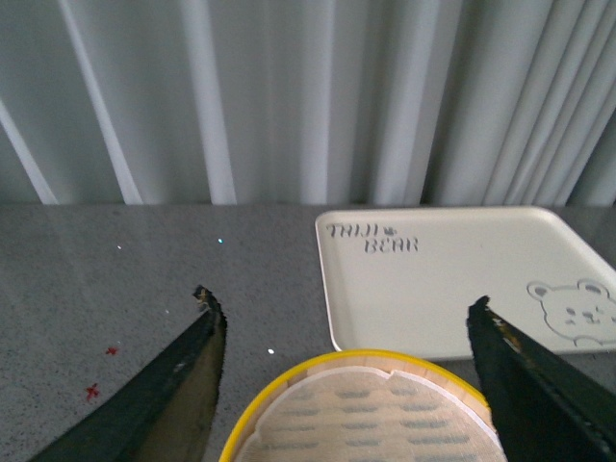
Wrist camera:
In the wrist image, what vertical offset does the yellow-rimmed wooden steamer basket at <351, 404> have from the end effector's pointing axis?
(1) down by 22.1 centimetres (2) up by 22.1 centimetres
(1)

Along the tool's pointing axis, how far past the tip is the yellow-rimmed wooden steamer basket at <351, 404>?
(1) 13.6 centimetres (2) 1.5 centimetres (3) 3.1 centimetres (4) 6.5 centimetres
(1)

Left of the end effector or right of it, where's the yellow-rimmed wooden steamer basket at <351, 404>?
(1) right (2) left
(1)

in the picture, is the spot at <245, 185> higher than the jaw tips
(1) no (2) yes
(2)

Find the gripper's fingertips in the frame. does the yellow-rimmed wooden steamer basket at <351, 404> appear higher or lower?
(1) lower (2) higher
(1)

